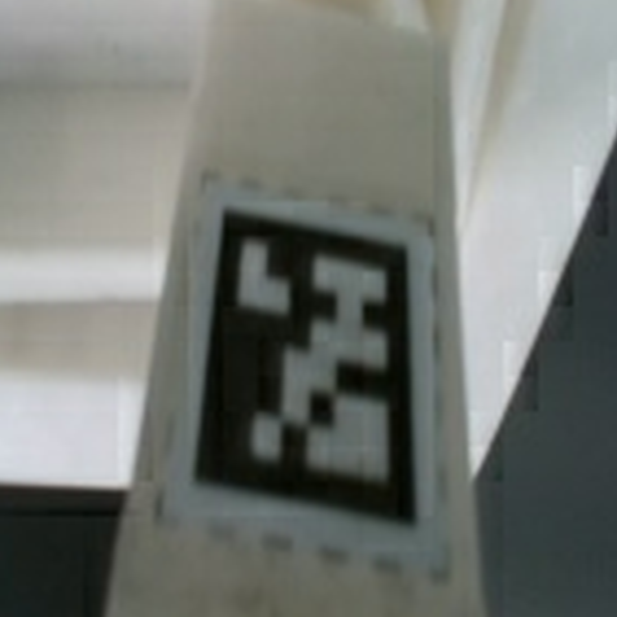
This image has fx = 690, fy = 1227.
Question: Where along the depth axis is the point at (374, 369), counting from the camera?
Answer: It's 7.0 centimeters away.

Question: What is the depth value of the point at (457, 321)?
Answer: About 7.3 centimeters.

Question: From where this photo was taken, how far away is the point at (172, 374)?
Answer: It's about 6.8 centimeters away.

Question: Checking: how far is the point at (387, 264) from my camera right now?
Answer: Approximately 7.5 centimeters.

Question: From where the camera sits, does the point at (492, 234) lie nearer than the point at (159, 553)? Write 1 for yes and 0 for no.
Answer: 0

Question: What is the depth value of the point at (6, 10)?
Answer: 12.4 centimeters.

